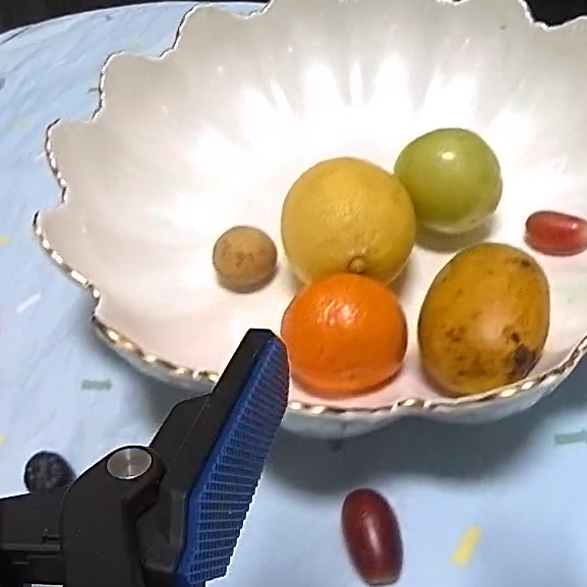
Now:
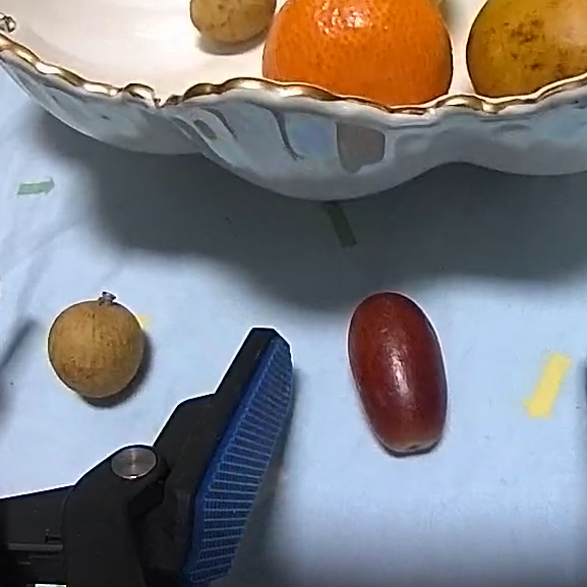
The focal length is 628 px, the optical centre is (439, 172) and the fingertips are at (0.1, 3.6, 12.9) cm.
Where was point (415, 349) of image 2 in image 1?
[383, 526]
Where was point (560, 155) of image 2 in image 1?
[474, 418]
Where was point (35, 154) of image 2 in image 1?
[90, 355]
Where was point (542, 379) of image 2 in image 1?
[463, 541]
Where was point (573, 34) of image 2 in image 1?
[485, 339]
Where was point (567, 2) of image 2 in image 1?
[483, 316]
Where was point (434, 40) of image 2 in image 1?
[396, 330]
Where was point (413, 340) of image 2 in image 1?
[382, 520]
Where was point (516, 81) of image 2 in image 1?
[448, 367]
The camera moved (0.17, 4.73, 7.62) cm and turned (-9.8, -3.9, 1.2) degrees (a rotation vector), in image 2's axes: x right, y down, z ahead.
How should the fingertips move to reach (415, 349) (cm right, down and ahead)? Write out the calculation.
In image 1: (383, 526)
Lens distortion: too large to triangulate
Estimated depth ≈ 11.8 cm
Right of the camera = (x - centre x) · depth / focal length = (415 - 439) · 11.8 / 628 = -0.5 cm
Down from the camera = (y - centre y) · depth / focal length = (349 - 172) · 11.8 / 628 = 3.3 cm
From the fingertips = (right, down, depth) - fingertips = (-0.5, 3.3, 11.8) - (0.1, 3.6, 12.9) = (-0.6, -0.3, -1.1) cm
Would the fingertips close on that exact spot? yes
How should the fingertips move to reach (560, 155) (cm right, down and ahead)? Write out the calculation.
In image 1: (474, 418)
Lens distortion: too large to triangulate
Estimated depth ≈ 11.8 cm
Right of the camera = (x - centre x) · depth / focal length = (560 - 439) · 11.8 / 628 = 2.3 cm
Down from the camera = (y - centre y) · depth / focal length = (155 - 172) · 11.8 / 628 = -0.3 cm
From the fingertips = (right, down, depth) - fingertips = (2.3, -0.3, 11.8) - (0.1, 3.6, 12.9) = (2.2, -3.9, -1.1) cm
Would the fingertips close on that exact spot? no
